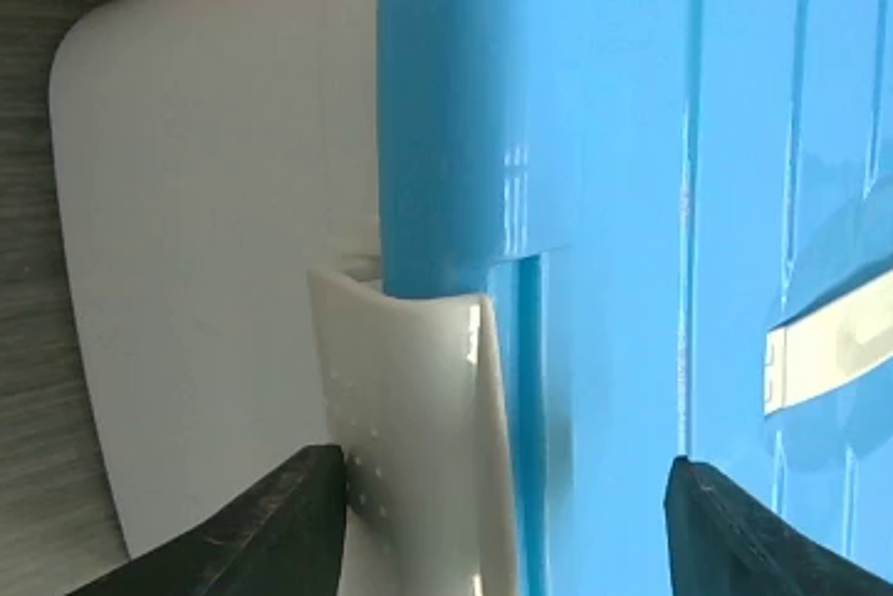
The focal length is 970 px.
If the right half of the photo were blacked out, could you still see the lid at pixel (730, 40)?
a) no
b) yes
a) no
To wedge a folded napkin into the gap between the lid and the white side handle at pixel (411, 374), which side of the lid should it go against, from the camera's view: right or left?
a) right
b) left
b) left
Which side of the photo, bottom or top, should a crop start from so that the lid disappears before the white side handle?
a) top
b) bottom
a) top
